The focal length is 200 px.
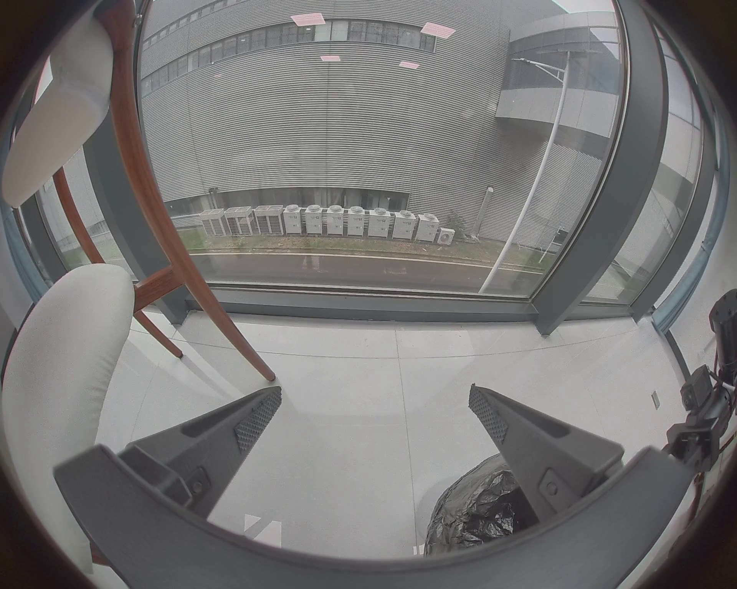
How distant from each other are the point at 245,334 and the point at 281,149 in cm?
53.3

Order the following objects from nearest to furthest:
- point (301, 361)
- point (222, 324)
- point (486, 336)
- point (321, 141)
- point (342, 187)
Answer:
point (222, 324)
point (321, 141)
point (342, 187)
point (301, 361)
point (486, 336)

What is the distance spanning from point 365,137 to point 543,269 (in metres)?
0.775

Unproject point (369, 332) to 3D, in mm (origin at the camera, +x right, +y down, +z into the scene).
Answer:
(5, 119, 621)

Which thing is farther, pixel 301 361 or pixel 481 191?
pixel 301 361

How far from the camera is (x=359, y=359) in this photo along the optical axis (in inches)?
21.83

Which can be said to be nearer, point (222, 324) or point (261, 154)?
point (222, 324)

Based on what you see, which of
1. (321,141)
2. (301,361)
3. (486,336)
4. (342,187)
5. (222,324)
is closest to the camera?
(222,324)

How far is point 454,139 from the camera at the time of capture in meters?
0.351

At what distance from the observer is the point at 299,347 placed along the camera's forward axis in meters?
0.559

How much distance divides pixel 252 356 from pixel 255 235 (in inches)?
13.08

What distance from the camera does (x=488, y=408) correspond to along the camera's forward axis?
0.072 metres

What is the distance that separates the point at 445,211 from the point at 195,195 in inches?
26.46

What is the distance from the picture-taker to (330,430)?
413 millimetres

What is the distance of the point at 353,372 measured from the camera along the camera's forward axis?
20.62 inches

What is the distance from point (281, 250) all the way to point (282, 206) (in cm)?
13.7

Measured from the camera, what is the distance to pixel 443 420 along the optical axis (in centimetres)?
44.5

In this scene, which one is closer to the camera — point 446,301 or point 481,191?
point 481,191

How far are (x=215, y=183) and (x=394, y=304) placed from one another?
62.0 centimetres

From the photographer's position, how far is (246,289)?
62.5cm

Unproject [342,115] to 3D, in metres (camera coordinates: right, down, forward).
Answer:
(-0.052, -0.367, 0.318)

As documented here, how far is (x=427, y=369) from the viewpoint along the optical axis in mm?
547

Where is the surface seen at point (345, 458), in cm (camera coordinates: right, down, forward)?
(-5.0, 36.8, 37.1)
